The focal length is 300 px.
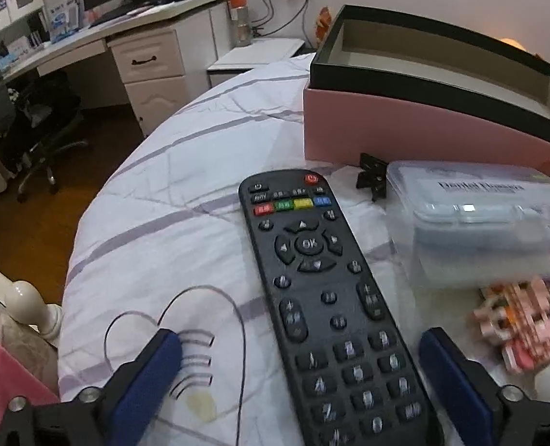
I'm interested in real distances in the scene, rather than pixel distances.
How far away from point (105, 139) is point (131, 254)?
1863mm

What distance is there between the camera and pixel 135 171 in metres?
0.18

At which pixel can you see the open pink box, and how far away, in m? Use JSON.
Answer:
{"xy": [426, 122], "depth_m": 0.133}

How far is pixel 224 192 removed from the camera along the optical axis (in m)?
0.15

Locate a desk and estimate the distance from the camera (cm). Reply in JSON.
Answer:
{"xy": [111, 40], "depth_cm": 82.7}

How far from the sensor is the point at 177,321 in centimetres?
11.1

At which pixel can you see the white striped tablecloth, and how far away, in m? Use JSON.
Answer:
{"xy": [170, 229], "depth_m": 0.142}

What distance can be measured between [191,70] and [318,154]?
39.45 inches

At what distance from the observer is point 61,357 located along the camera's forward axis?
0.10 meters

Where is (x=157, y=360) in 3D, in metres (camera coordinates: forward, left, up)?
(0.086, 0.040, -0.045)

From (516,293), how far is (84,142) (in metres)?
2.00

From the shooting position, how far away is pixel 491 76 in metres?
0.26

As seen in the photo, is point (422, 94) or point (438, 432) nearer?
point (438, 432)

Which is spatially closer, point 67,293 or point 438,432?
point 438,432

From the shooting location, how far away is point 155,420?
0.282 ft

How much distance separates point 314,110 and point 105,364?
0.513 ft

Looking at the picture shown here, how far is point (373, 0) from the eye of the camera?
95.4 cm

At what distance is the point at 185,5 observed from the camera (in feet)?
2.56

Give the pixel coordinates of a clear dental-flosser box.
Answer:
(489, 224)

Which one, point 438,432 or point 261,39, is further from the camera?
point 261,39

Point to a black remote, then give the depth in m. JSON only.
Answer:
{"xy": [334, 325], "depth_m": 0.098}

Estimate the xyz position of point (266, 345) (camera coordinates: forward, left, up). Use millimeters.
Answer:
(103, 4, -45)
